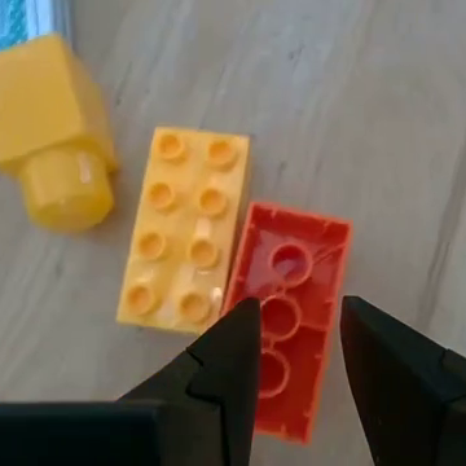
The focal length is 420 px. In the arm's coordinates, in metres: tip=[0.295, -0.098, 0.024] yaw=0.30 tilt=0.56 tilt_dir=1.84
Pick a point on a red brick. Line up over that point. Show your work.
Red brick: pixel (285, 315)
Spot straight below the gripper: (296, 310)
Gap right in the image ≈ -0.003 m
Gap up in the image ≈ -0.001 m
Image right, in the arm's axes = (cos(yaw), sin(yaw)) = (cos(0.30), sin(0.30)) = (0.955, 0.296)
Image up, in the arm's axes = (-sin(yaw), cos(yaw)) = (-0.296, 0.955)
Move = gap right × image right + gap up × image up = -0.003 × (0.955, 0.296) + (-0.001) × (-0.296, 0.955) = (-0.003, -0.002) m
Goal = tip + move = (0.295, -0.098) + (-0.003, -0.002) = (0.292, -0.100) m
Distance to move = √((-0.003)² + (-0.002)²) = 0.004 m
Lined up already (within 0.02 m)? 0.004 < 0.02, so yes
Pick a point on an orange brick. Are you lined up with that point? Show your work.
Orange brick: pixel (185, 223)
Spot straight below the gripper: (296, 310)
Gap right in the image ≈ -0.033 m
Gap up in the image ≈ 0.027 m
Image right, in the arm's axes = (cos(yaw), sin(yaw)) = (cos(0.30), sin(0.30)) = (0.955, 0.296)
Image up, in the arm's axes = (-sin(yaw), cos(yaw)) = (-0.296, 0.955)
Move = gap right × image right + gap up × image up = -0.033 × (0.955, 0.296) + 0.027 × (-0.296, 0.955) = (-0.040, 0.016) m
Goal = tip + move = (0.295, -0.098) + (-0.040, 0.016) = (0.255, -0.082) m
Distance to move = √((-0.040)² + 0.016²) = 0.043 m
Lined up (within 0.02 m)? 0.043 ≥ 0.02, so no
